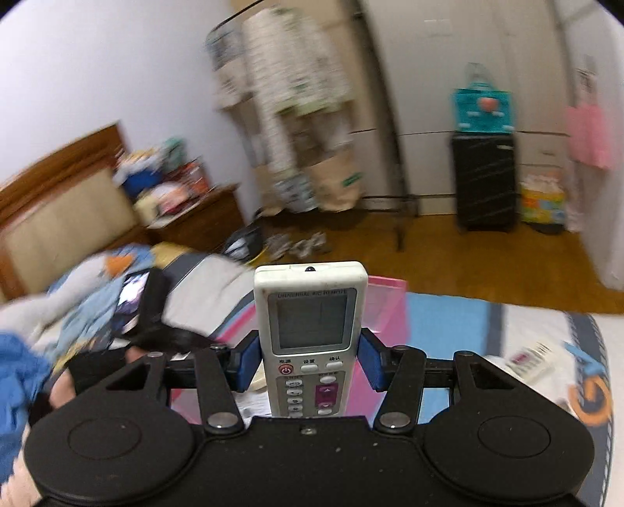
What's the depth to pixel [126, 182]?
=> 1072 millimeters
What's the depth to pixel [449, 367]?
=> 84 millimeters
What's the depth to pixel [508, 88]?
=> 1007 millimeters
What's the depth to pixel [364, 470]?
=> 43 millimeters
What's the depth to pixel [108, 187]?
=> 1025 millimeters
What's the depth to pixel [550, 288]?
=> 905 millimeters
